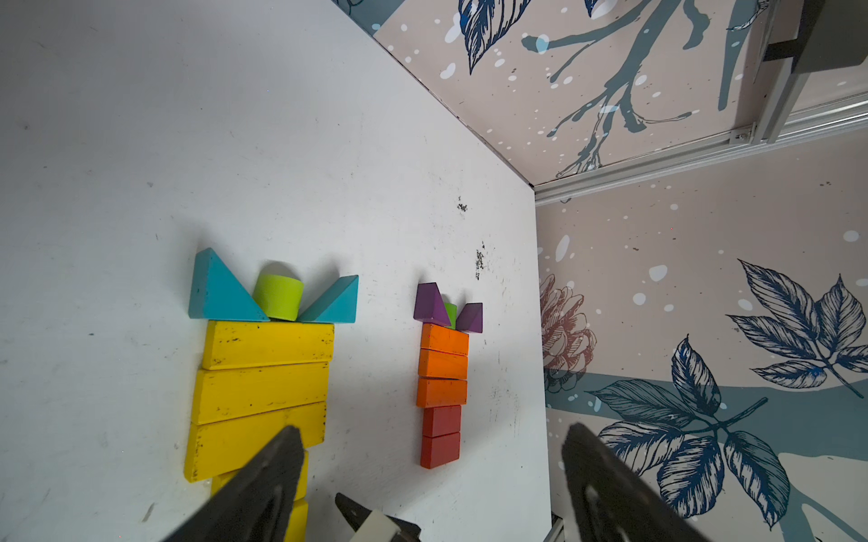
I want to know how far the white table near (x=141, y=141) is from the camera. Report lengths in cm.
roughly 19.1 centimeters
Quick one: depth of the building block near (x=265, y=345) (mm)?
roughly 221 millimeters
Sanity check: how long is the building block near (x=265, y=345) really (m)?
roughly 0.091 meters
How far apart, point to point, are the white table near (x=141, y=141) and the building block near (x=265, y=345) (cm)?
roughly 14.5 centimeters
